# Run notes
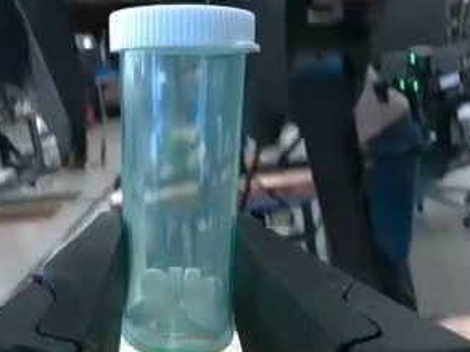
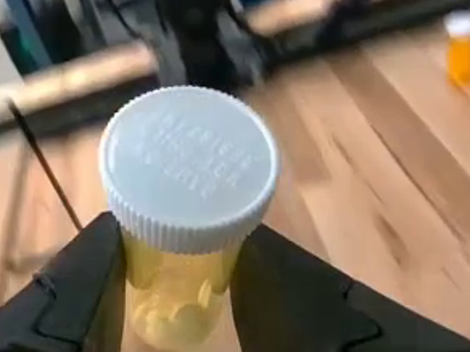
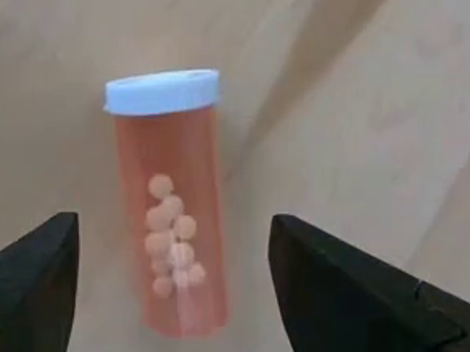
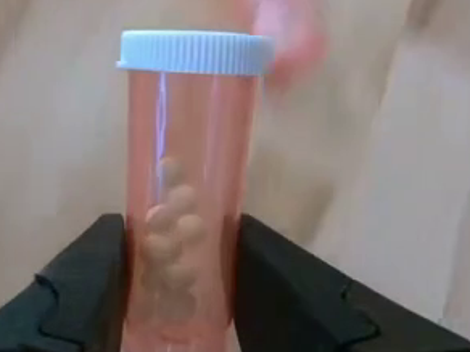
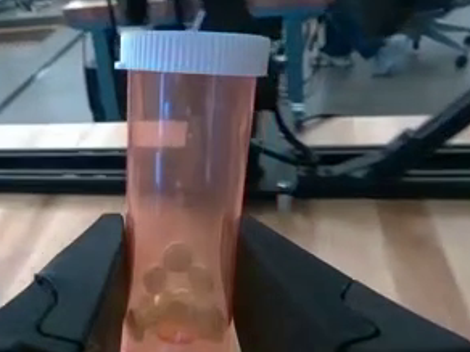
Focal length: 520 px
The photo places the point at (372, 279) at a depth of 0.4 metres.
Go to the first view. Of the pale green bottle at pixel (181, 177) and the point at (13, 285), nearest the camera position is the pale green bottle at pixel (181, 177).
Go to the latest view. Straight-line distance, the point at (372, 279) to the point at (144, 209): 0.4 metres.
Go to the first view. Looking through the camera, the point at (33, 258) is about 3.4 metres away.
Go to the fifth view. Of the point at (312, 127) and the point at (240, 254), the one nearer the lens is the point at (240, 254).
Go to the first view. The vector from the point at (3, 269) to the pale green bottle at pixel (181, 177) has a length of 3.6 metres.
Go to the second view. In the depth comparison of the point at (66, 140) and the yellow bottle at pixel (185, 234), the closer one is the yellow bottle at pixel (185, 234).
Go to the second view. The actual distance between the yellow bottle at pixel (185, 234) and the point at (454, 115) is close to 0.5 metres.
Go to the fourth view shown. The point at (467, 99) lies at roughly 0.2 metres from the camera.
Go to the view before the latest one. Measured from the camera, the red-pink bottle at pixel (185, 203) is 0.1 metres away.
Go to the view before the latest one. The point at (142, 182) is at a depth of 0.1 metres.
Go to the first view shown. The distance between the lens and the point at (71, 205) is 4.4 metres.
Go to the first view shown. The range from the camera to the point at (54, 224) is 4.0 metres.
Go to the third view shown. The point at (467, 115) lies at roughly 0.2 metres from the camera.
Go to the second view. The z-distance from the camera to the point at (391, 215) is 0.5 metres.
